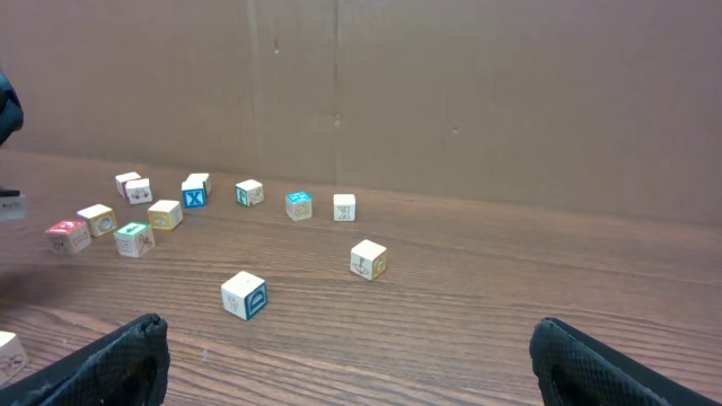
Query: need width of the block @ <244, 293>
Use a full sentence.
Result: Side to side, the width of the block @ <244, 293> is about 4 cm.
Query: Does the block @ <244, 293> or the red-faced cube @ <69, 235> sit farther from the camera? Use a full sentence.
Result: Checking the block @ <244, 293> against the red-faced cube @ <69, 235>, the farther from the camera turns out to be the red-faced cube.
